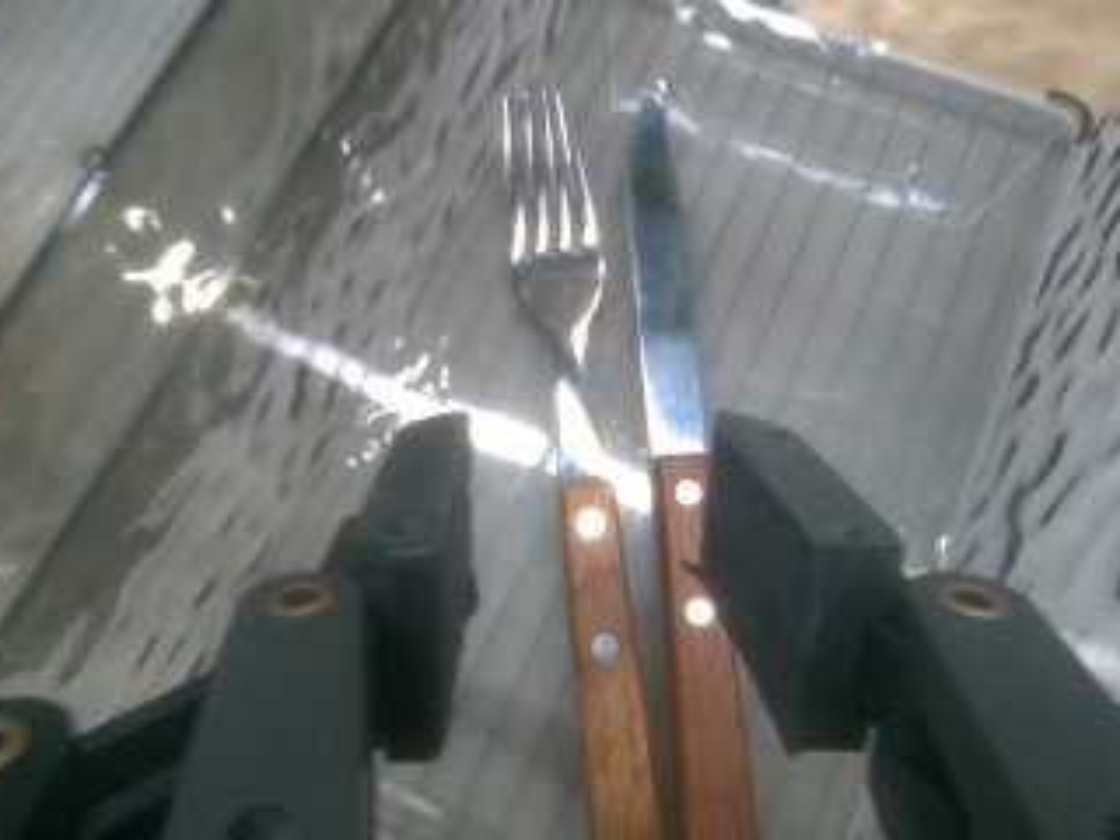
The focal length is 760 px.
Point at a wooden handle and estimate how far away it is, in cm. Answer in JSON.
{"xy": [596, 586], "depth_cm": 17.3}
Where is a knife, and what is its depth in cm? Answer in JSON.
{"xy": [715, 778], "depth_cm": 16.0}
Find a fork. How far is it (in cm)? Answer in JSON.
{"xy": [554, 225], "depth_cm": 21.2}
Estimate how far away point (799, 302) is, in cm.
20.1
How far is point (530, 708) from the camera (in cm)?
17.8
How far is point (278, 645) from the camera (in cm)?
6.4
